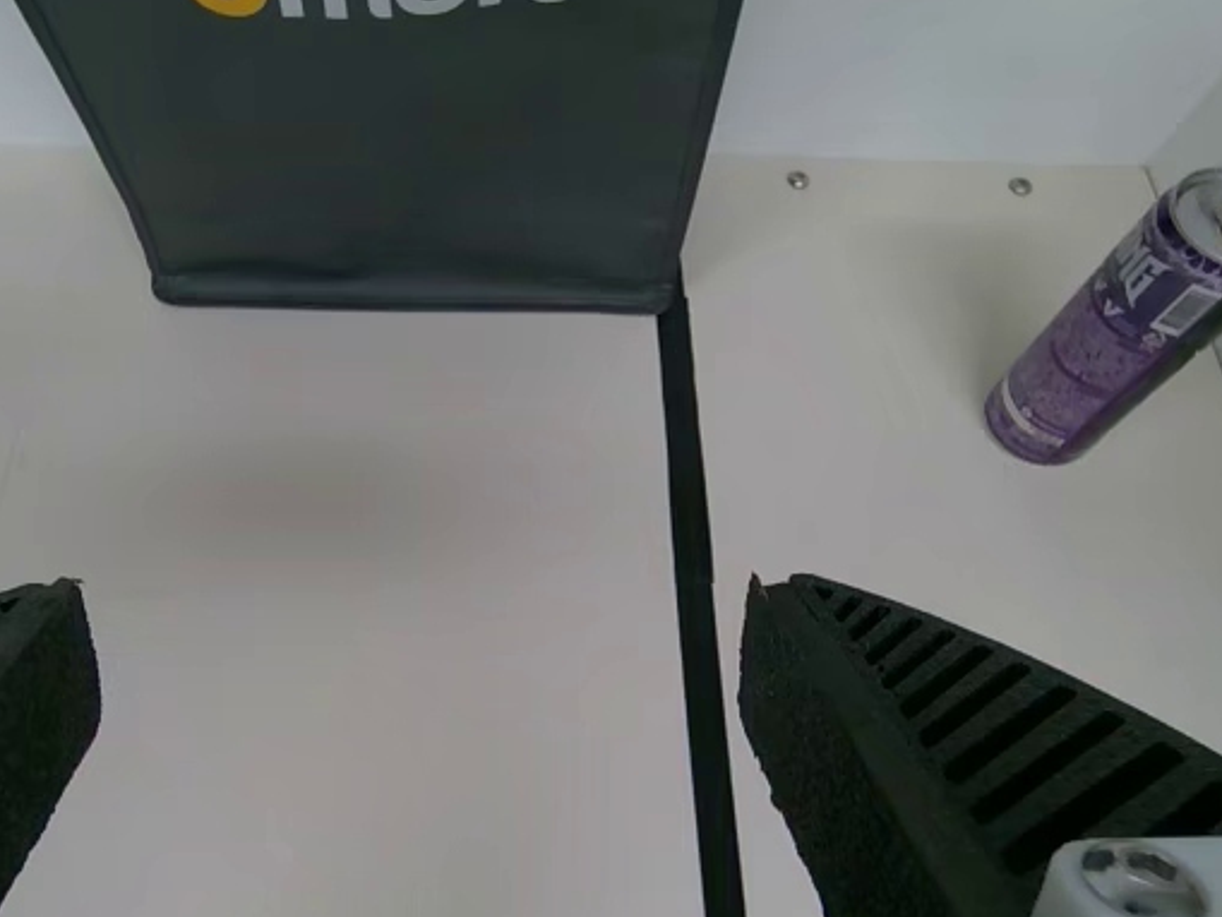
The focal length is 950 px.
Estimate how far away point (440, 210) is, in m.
0.476
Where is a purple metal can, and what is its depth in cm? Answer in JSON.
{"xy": [1110, 339], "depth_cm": 41.6}
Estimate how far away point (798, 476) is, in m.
0.495
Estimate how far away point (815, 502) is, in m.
0.488
